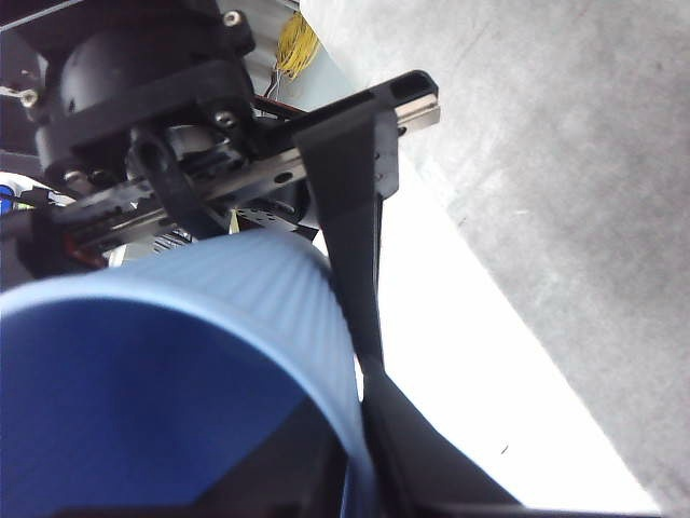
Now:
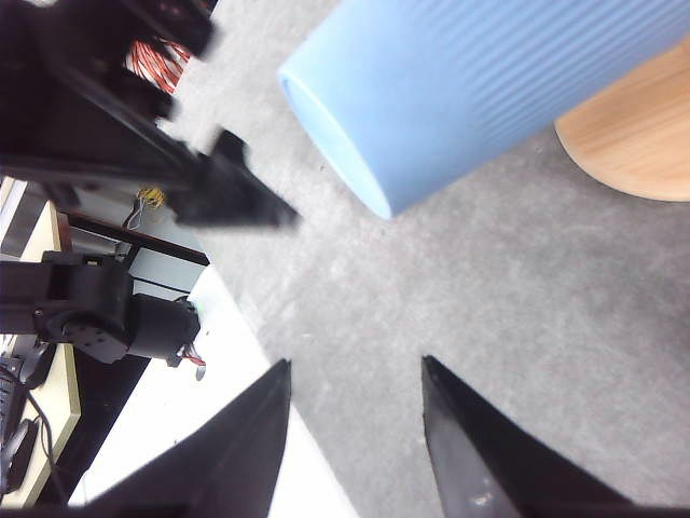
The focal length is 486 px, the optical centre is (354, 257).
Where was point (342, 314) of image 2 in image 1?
[580, 185]
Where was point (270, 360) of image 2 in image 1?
[466, 240]
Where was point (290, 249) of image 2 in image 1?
[494, 102]
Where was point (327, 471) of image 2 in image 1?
[554, 375]
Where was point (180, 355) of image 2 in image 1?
hidden
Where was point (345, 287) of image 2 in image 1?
[587, 148]
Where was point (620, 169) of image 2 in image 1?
out of view
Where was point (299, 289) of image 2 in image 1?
[509, 153]
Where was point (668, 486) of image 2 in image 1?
out of view
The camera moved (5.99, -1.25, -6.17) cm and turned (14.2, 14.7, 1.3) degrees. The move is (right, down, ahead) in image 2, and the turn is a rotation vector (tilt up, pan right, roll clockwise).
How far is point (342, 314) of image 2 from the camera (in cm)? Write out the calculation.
Match in image 1: (580, 185)
Lens distortion: small
Corrected for the turn = (580, 185) rotated by (-14.2, -14.7, -1.3) degrees = (440, 304)
Shift in x = 440 - 342 = 98 px
Pixels from centre = 440 - 354 = 86 px
Depth = (focal length · move right - pixels from centre · move ahead) / shift = (486 · 5.99 - 86 · (-6.17)) / 98 = (2911.14 - (-530.62)) / 98 = 3441.76 / 98 = 35.1 cm
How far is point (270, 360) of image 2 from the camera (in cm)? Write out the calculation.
Match in image 1: (466, 240)
Lens distortion: small
Corrected for the turn = (466, 240) rotated by (-14.2, -14.7, -1.3) degrees = (341, 360)
Shift in x = 341 - 270 = 71 px
Pixels from centre = 341 - 354 = -13 px
Depth = (focal length · move right - pixels from centre · move ahead) / shift = (486 · 5.99 - (-13) · (-6.17)) / 71 = (2911.14 - 80.21) / 71 = 2830.93 / 71 = 39.9 cm
